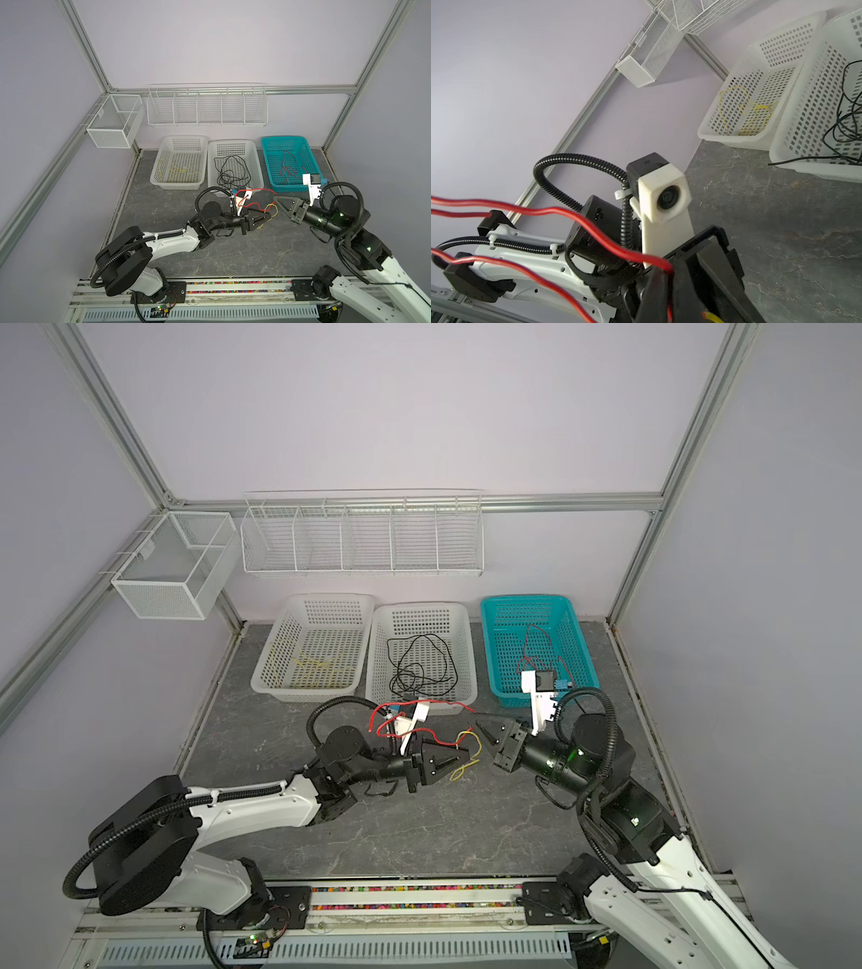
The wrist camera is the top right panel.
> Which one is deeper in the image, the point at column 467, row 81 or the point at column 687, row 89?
The point at column 687, row 89.
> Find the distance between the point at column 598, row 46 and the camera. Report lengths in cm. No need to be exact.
Roughly 77 cm.
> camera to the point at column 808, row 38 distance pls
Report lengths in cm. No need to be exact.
Roughly 55 cm.
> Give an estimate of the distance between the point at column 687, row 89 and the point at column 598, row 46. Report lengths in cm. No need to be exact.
Roughly 36 cm.
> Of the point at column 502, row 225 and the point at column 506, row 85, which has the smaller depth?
The point at column 502, row 225.
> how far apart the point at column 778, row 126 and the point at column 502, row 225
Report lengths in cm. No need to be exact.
Roughly 50 cm.
